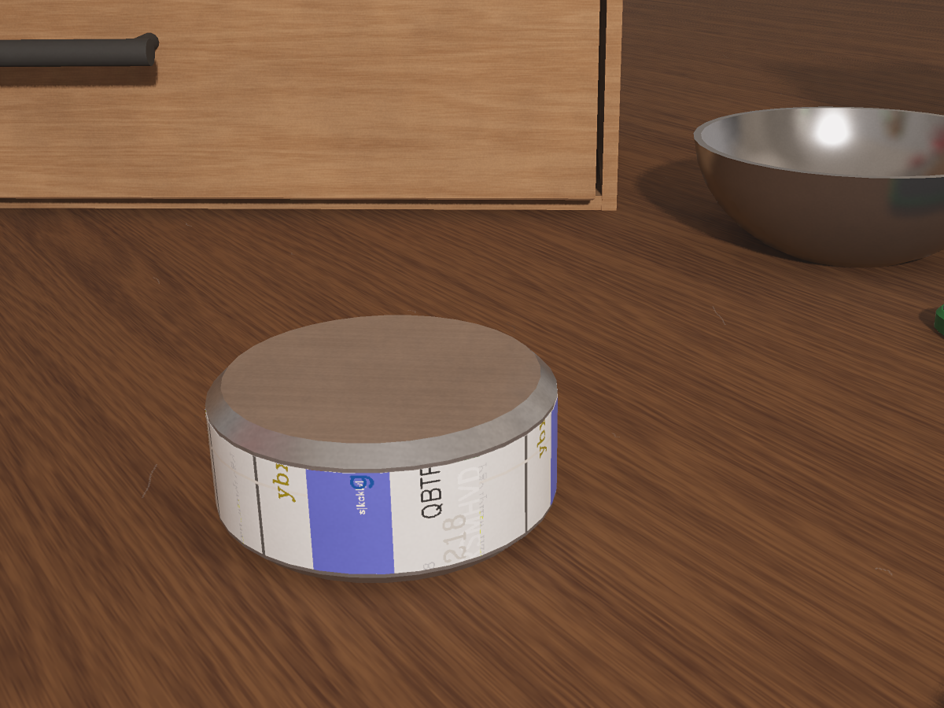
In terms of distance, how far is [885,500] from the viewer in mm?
298

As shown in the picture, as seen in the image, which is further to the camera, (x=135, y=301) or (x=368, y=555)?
(x=135, y=301)

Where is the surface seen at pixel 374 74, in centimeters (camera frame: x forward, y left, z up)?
(51.6, 4.2, 12.1)

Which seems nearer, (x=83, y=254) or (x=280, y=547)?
(x=280, y=547)

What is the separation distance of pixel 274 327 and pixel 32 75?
0.203 metres

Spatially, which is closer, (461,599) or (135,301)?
(461,599)

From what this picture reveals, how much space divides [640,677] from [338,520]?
71 millimetres

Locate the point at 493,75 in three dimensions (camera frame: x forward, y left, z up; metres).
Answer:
(0.513, -0.009, 0.119)

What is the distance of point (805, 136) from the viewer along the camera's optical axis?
20.84 inches

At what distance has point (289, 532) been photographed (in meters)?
0.263

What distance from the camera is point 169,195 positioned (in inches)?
21.43

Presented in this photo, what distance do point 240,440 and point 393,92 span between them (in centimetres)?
28.8

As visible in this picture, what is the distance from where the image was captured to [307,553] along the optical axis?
263 millimetres

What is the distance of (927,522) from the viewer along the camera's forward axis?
0.288m

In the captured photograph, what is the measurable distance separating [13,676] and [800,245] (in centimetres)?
31.9

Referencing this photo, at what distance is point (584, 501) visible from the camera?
0.984ft

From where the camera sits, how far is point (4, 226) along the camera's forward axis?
536mm

